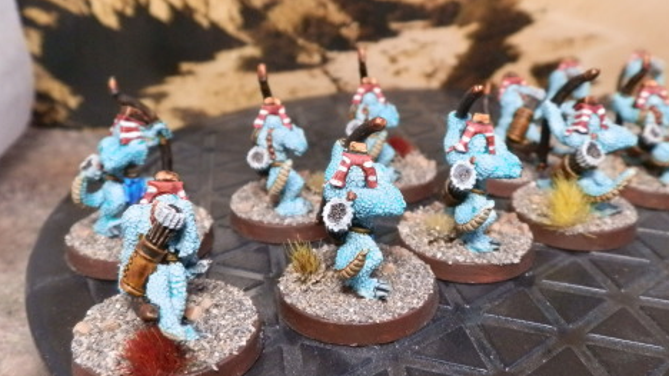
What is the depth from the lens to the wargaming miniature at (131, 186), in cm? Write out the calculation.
Opposite edges: (113, 75), (113, 281)
Physical size across the view ~ 3.6 cm
Size in pixels = 281 - 75 = 206 px
Focal length ~ 620 px
Depth = focal length * physical size / size in pixels = 620 * 3.6 / 206 = 10.8 cm
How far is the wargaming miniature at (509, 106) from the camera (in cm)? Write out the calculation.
Opposite edges: (521, 77), (506, 198)
Physical size across the view ~ 2.8 cm
Size in pixels = sqrt((521 - 506)**2 + (198 - 77)**2) = 122 px
Depth = focal length * physical size / size in pixels = 620 * 2.8 / 122 = 14.2 cm
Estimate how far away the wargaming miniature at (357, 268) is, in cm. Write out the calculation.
Opposite edges: (367, 120), (367, 345)
Physical size across the view ~ 3.4 cm
Size in pixels = 345 - 120 = 225 px
Depth = focal length * physical size / size in pixels = 620 * 3.4 / 225 = 9.4 cm
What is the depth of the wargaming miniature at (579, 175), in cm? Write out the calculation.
Opposite edges: (589, 69), (589, 250)
Physical size across the view ~ 3.5 cm
Size in pixels = 250 - 69 = 181 px
Depth = focal length * physical size / size in pixels = 620 * 3.5 / 181 = 12.0 cm
